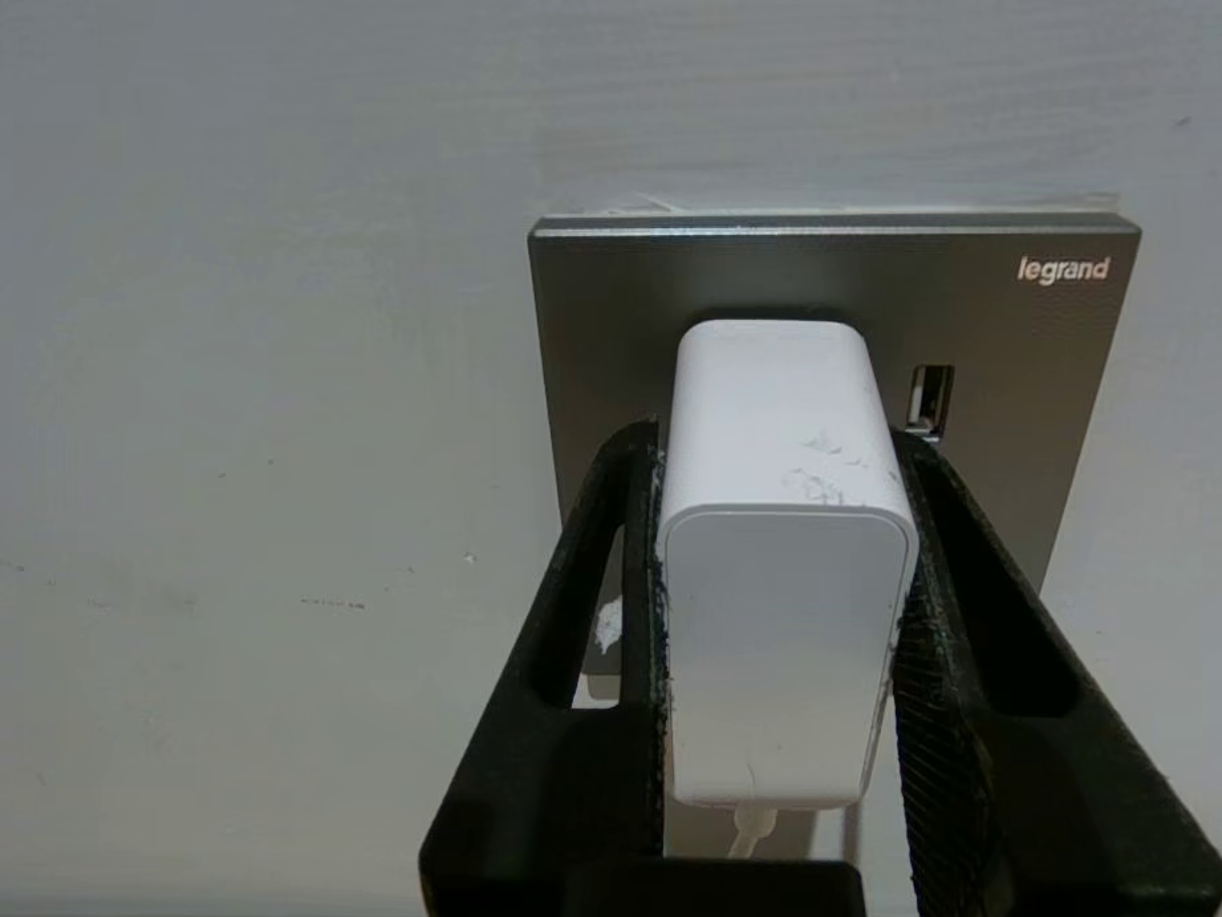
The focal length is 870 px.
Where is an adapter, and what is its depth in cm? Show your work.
Location: (782, 559)
Edges: (662, 578), (912, 578)
Span in the image = 912 - 662 = 250 px
True span ≈ 2.9 cm
Distance = focal length * true span / span in the image = 870 * 2.9 / 250 = 10.1 cm
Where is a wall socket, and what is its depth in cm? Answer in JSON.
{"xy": [1011, 347], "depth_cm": 13.9}
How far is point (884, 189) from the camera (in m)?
0.14
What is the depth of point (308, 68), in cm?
12.8
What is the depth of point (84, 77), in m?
0.13
